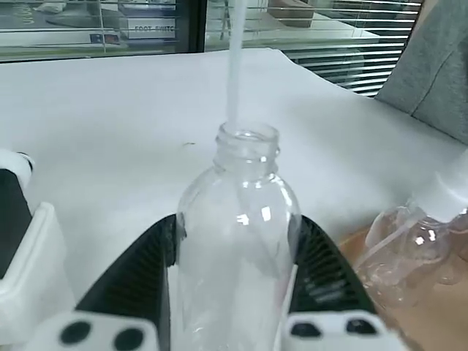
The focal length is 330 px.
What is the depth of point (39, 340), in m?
0.068
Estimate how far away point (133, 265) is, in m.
0.104
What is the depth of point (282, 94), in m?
0.538
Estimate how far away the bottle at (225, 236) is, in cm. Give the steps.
Actual span ≈ 4.8 cm
Endpoints: (179, 236), (298, 238)
Span in pixels = √((298 − 179)² + (238 − 236)²) = 119 px
Distance = focal length × actual span ÷ span in pixels = 330 × 4.8 ÷ 119 = 13.3 cm
